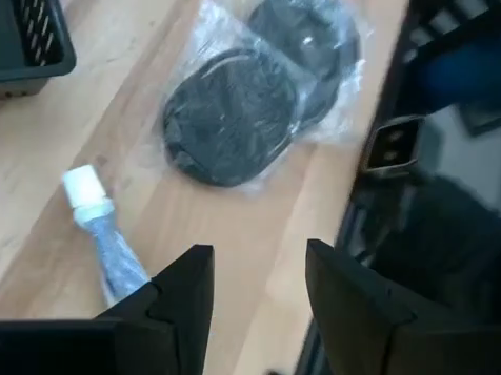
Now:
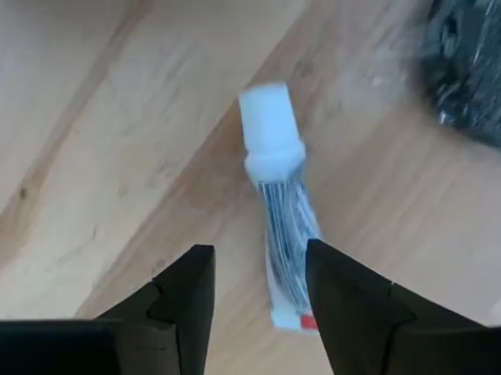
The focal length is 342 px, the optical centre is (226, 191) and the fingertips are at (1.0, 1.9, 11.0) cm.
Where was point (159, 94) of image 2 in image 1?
out of view
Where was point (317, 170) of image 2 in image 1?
[126, 221]
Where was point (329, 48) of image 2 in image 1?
[115, 147]
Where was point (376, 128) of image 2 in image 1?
[156, 189]
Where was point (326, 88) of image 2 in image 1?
[119, 170]
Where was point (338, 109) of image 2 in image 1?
[129, 182]
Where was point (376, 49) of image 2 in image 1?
[142, 144]
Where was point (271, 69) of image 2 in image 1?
[81, 162]
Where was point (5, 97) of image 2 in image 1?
out of view
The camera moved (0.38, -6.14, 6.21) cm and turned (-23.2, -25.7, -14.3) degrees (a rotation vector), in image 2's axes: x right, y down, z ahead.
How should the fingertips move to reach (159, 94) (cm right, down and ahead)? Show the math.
Same point in image 1: out of view, so can't triangulate
Estimated depth ≈ 13.2 cm
Right of the camera = (x - centre x) × depth / focal length = (159 - 226) × 13.2 / 342 = -2.6 cm
Down from the camera = (y - centre y) × depth / focal length = (94 - 191) × 13.2 / 342 = -3.7 cm
From the fingertips = (right, down, depth) - fingertips = (-2.6, -3.7, 13.2) - (1.0, 1.9, 11.0) = (-3.6, -5.6, 2.2) cm
Between the fingers? no
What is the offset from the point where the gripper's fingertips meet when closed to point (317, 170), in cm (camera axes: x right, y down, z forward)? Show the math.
Same point in image 1: (126, 221)
Lens distortion: small
With the camera's turn undone = (126, 221) rotated by (23.2, 25.7, 14.3) degrees = (296, 72)
Shift in y = 72 - 170 = -98 px
Pixels from centre = 72 - 191 = -119 px
Depth = (focal length × move down - pixels from centre × move ahead) / shift = (342 × (-6.14) - (-119) × 6.21) / (-98) = (-2099.88 - (-738.99)) / (-98) = -1360.89 / (-98) = 13.9 cm
Right of the camera = (x - centre x) × depth / focal length = (317 - 226) × 13.9 / 342 = 3.7 cm
Down from the camera = (y - centre y) × depth / focal length = (170 - 191) × 13.9 / 342 = -0.9 cm
From the fingertips = (right, down, depth) - fingertips = (3.7, -0.9, 13.9) - (1.0, 1.9, 11.0) = (2.7, -2.8, 2.9) cm
Between the fingers? no
